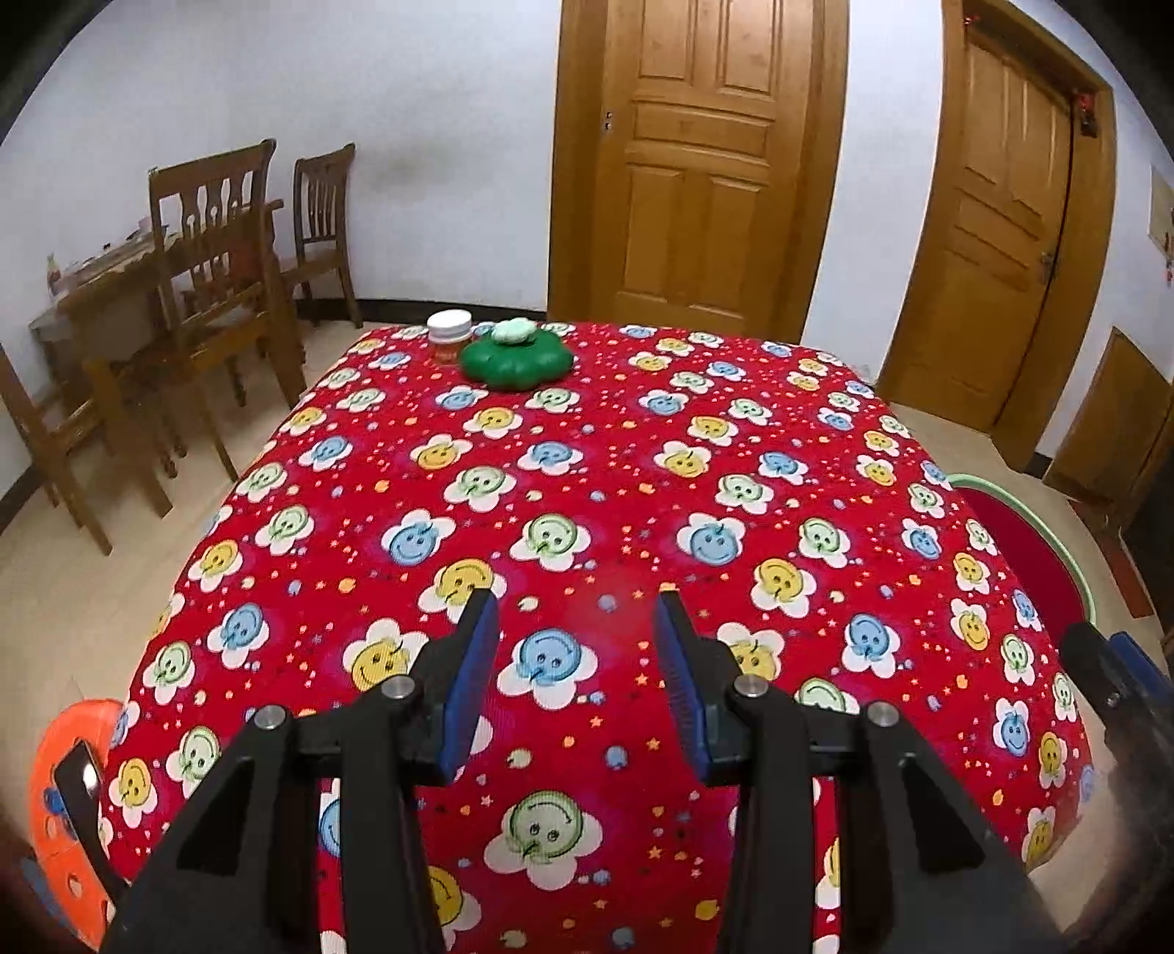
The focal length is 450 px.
Taking the white-lidded jar as reference, the red smiley-flower cloth at (735, 472) appears on the right side in the photo.
The green flower-shaped container at (523, 365) lies, in relation to the red smiley-flower cloth at (735, 472), on the left side of it in the image.
